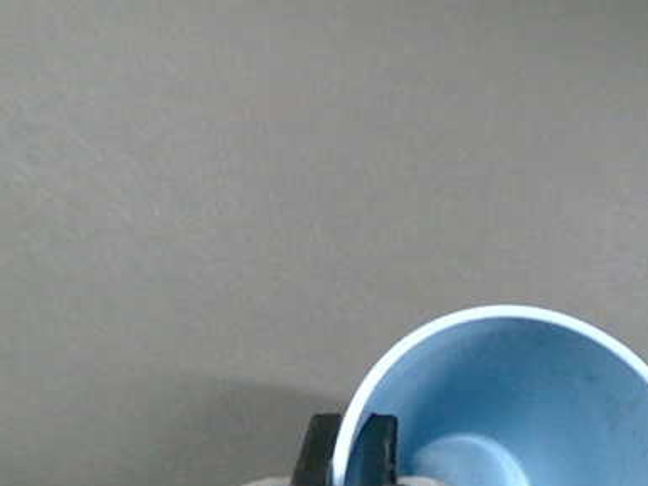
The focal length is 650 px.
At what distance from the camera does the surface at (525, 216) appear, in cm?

26.9 centimetres

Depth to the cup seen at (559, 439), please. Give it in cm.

18.5 centimetres

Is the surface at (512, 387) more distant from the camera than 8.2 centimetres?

yes

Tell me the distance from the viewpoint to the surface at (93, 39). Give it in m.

0.277 metres

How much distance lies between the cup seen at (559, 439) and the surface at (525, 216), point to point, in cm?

11.0 centimetres

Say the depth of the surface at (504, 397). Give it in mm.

191 millimetres

